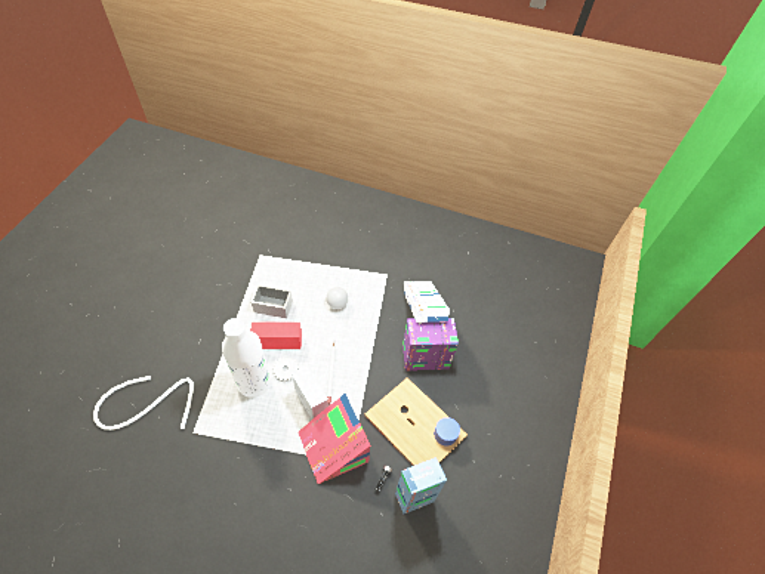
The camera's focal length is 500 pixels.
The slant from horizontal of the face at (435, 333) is 0 deg.
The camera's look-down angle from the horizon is 53 deg.
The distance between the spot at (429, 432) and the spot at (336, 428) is 15.7 centimetres.
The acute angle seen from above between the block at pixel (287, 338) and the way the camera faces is 84 deg.
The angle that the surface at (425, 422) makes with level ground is 0 deg.
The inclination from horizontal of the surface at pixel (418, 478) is 0 deg.
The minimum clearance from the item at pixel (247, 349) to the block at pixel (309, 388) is 4.5 centimetres.
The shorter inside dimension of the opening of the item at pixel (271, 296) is 3.6 centimetres.
